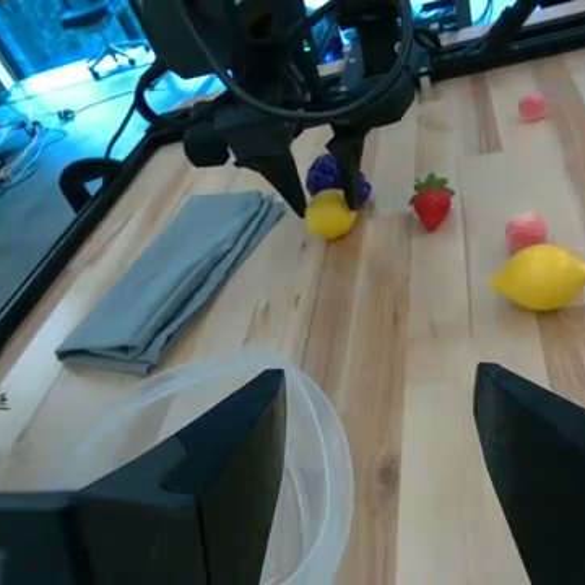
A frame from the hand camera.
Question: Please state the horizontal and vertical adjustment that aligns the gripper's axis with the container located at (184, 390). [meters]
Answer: Left: 0.121 metres, then down: 0.148 metres

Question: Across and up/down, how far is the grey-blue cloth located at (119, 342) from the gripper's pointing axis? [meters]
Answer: Left: 0.180 metres, then down: 0.123 metres

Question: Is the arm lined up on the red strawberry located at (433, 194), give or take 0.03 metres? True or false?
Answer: False

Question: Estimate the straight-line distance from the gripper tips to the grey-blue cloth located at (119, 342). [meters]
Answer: Around 0.362 metres

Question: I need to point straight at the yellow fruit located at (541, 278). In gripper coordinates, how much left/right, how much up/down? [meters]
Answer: Right: 0.126 metres, then down: 0.048 metres

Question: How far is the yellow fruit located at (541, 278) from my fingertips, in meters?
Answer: Around 0.263 metres

